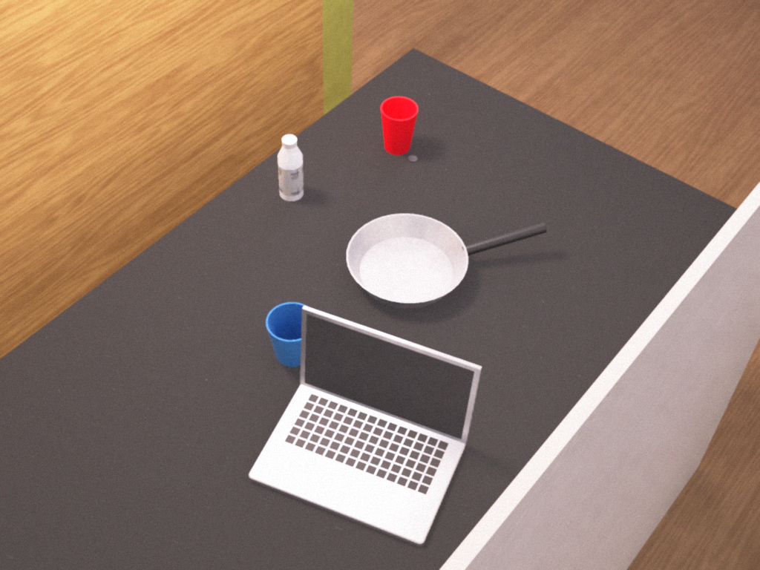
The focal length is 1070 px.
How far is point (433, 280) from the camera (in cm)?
211.6
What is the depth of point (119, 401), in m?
1.907
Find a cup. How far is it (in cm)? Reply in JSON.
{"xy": [398, 124], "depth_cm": 228.7}
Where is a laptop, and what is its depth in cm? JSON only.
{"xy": [370, 427], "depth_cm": 187.1}
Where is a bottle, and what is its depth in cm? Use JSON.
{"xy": [290, 169], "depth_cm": 219.2}
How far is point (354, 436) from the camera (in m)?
1.857
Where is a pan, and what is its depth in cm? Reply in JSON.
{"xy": [415, 257], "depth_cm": 215.6}
